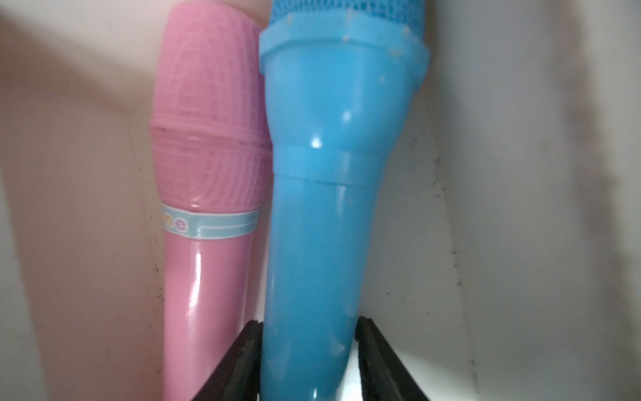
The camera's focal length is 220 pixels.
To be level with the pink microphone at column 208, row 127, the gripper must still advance 1.4 centimeters.
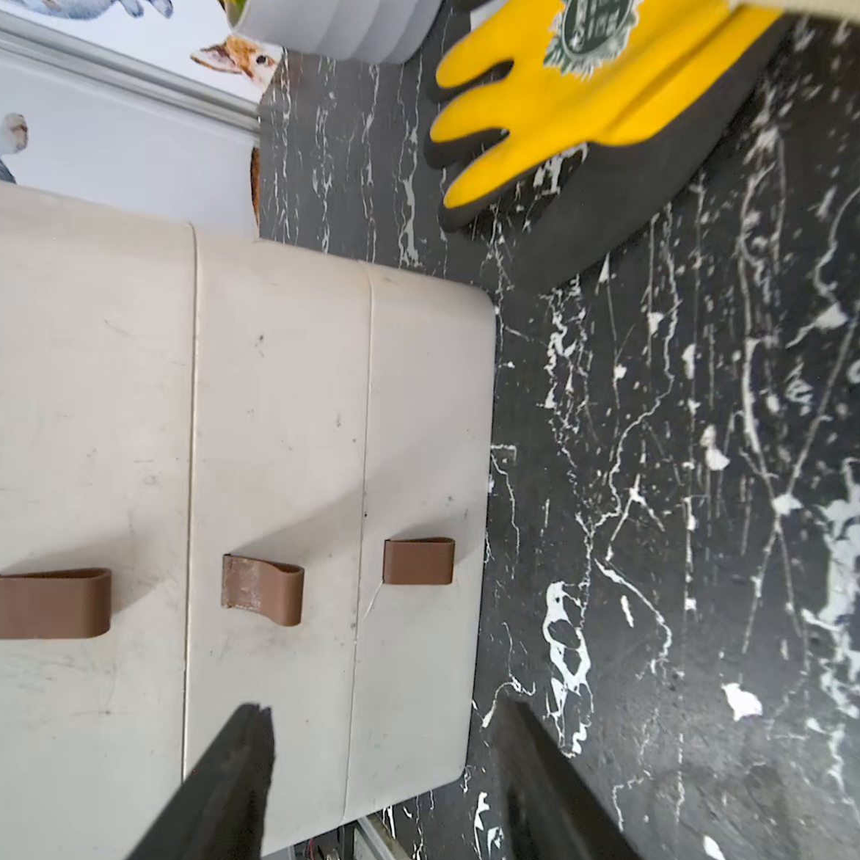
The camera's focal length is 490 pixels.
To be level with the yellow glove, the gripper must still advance 15.0 centimeters.
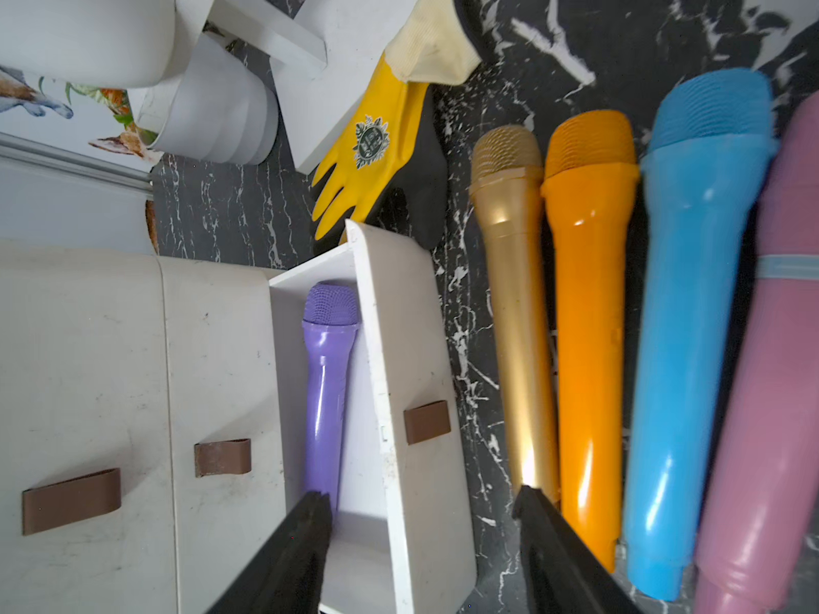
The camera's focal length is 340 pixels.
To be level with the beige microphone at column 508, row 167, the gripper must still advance 15.2 centimeters.
